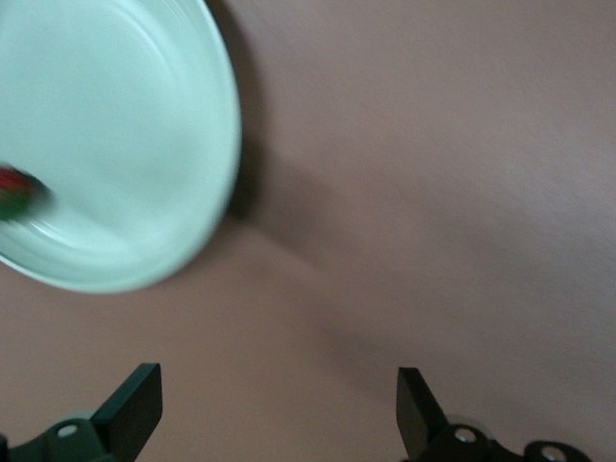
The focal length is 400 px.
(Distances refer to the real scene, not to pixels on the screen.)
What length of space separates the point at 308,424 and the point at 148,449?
0.429 feet

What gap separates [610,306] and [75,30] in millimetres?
319

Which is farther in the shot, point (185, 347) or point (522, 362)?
point (185, 347)

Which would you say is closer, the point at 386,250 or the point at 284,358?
the point at 386,250

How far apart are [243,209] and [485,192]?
5.14 inches

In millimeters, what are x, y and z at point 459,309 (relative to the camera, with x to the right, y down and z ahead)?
(87, 45, 230)

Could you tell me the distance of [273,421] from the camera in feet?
0.90

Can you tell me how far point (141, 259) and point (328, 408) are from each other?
0.504 feet

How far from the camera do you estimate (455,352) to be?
23.9 centimetres

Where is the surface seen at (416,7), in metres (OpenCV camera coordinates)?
(0.050, -0.104, 0.187)

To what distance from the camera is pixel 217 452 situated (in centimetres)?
29.1

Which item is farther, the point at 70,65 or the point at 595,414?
the point at 595,414

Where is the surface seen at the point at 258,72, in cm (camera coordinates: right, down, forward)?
(-2.5, -8.1, 20.5)

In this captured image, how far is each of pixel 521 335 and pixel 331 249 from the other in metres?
0.12

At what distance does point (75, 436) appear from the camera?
100mm

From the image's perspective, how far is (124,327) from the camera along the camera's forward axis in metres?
0.27

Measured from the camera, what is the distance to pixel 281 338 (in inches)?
9.93

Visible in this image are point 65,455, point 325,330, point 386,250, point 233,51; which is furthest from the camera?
point 325,330

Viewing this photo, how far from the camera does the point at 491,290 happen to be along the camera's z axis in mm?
224

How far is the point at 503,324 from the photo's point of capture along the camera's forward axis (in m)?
0.23

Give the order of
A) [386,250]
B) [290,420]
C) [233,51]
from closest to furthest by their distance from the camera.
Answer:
[233,51] → [386,250] → [290,420]

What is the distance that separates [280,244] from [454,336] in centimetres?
11.6

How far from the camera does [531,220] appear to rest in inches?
8.23
